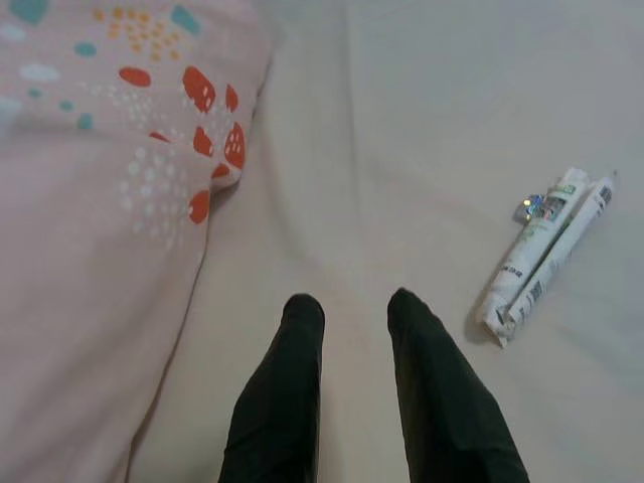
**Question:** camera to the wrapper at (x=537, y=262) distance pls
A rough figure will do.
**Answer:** 0.23 m.

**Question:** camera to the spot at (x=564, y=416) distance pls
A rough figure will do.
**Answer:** 0.19 m.

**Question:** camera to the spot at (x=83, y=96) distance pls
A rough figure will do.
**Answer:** 0.24 m.

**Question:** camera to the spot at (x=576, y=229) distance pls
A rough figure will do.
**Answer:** 0.24 m.

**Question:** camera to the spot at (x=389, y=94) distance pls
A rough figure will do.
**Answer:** 0.38 m.

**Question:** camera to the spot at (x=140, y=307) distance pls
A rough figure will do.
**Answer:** 0.23 m.

